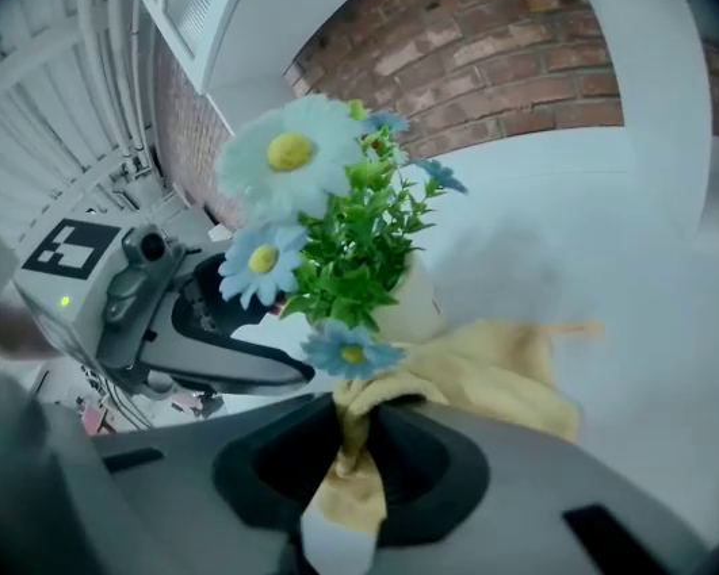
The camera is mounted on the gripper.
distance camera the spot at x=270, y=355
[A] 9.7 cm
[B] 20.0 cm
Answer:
[A]
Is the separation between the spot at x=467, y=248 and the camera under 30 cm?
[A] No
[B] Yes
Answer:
[B]
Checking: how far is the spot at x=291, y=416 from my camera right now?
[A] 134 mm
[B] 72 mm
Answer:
[B]
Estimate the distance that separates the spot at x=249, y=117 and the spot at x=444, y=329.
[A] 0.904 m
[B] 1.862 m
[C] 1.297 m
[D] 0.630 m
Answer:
[D]
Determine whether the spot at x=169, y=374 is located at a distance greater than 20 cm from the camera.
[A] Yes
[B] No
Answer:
[B]
